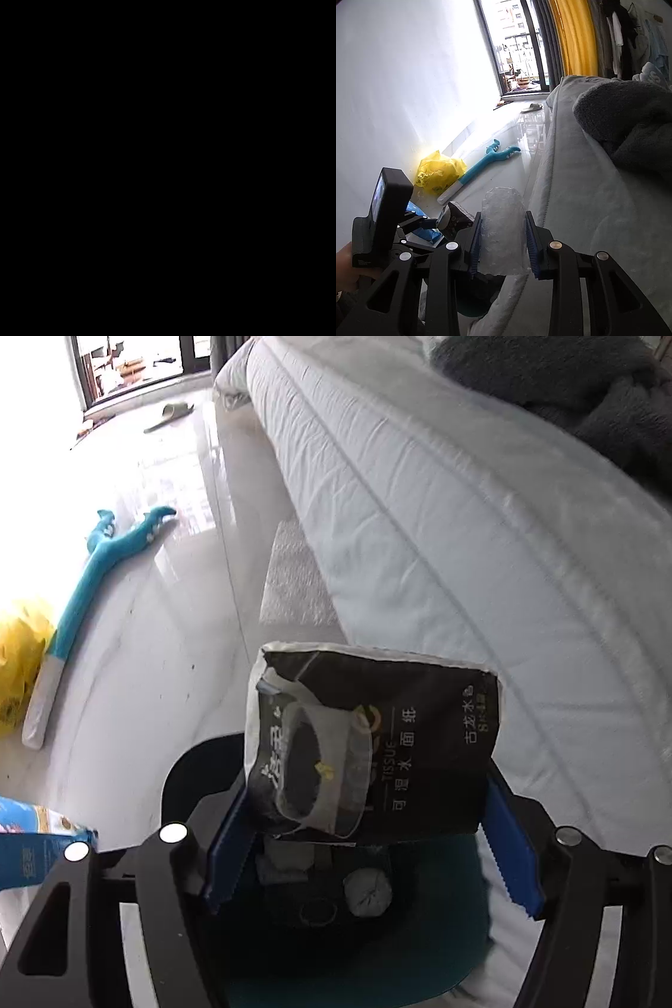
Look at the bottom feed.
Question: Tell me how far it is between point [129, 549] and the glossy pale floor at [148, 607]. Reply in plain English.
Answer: Point [129, 549] and the glossy pale floor at [148, 607] are 18.6 centimetres apart.

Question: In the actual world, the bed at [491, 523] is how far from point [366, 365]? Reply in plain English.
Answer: As the crow flies, the bed at [491, 523] to point [366, 365] is 29.8 centimetres.

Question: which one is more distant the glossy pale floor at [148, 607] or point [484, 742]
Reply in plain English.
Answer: Of the glossy pale floor at [148, 607] and point [484, 742], the camera is farther from the glossy pale floor at [148, 607].

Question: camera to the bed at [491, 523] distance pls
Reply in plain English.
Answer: Relative to the camera, the bed at [491, 523] sits at a depth of 18.1 centimetres.

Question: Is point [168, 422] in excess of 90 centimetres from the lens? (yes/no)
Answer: Yes

